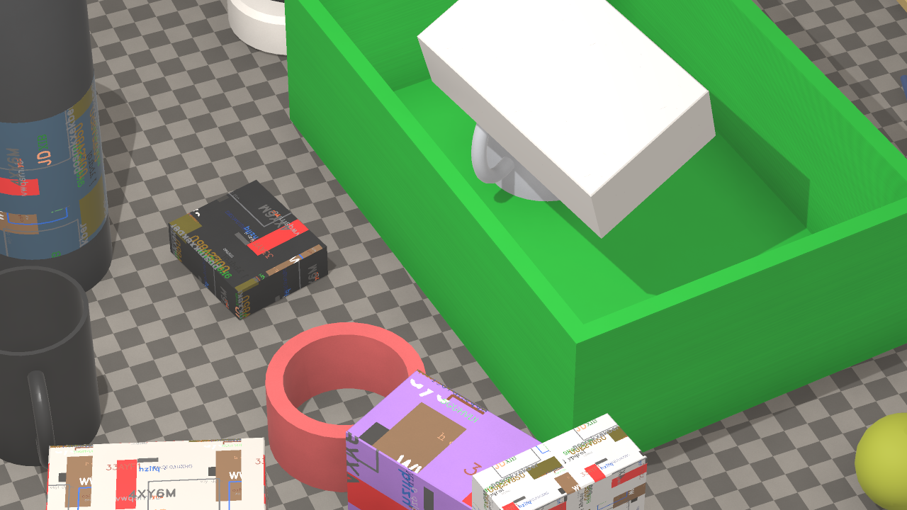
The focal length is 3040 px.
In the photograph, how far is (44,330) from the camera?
187.0 centimetres

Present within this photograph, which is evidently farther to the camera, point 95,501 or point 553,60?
point 553,60

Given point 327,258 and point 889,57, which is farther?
point 889,57

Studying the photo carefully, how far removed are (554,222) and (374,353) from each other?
0.194 metres

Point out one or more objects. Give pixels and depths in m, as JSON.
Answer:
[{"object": "box", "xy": [572, 98], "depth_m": 1.861}]

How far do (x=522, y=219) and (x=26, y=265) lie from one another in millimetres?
327

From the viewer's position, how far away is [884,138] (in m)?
1.886

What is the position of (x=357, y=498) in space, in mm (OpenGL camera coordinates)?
(-56, -143, -1786)

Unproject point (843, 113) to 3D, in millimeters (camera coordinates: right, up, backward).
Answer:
(245, 89, -1903)

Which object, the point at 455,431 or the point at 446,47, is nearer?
the point at 455,431

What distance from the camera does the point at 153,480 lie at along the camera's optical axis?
1741 millimetres

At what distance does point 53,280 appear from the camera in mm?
1836

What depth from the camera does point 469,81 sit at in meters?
1.876

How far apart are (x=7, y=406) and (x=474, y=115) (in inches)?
13.79

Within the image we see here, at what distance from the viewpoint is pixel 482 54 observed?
6.176ft

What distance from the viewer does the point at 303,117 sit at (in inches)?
80.79

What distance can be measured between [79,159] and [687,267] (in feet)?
1.312

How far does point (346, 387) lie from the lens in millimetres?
1894
